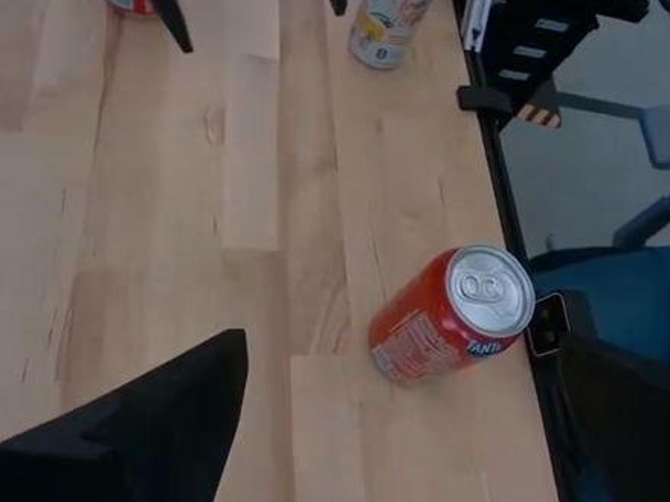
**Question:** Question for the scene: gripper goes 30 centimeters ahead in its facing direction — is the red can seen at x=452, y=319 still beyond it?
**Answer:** No

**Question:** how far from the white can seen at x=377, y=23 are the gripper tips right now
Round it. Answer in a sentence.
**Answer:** From the end effector fingertips to the white can seen at x=377, y=23 it is 40 centimeters.

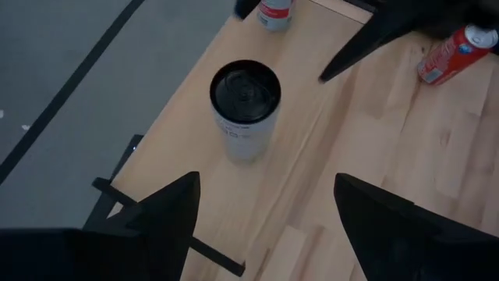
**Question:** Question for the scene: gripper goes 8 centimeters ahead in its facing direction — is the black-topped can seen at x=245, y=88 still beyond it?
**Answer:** Yes

